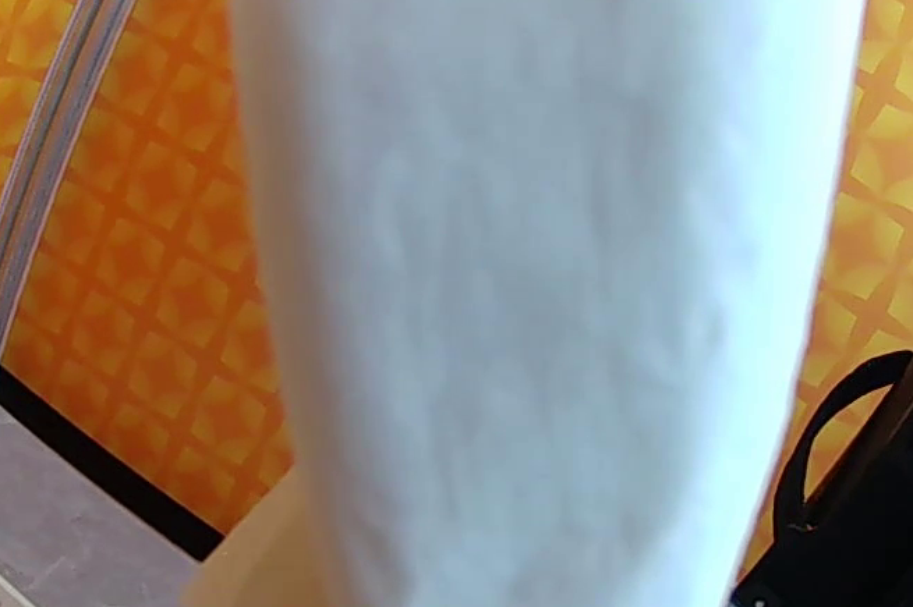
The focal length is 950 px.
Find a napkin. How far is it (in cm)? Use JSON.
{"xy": [540, 151], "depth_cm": 4.5}
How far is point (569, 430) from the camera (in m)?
0.05
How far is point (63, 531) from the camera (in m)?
0.66
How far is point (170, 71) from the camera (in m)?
0.77
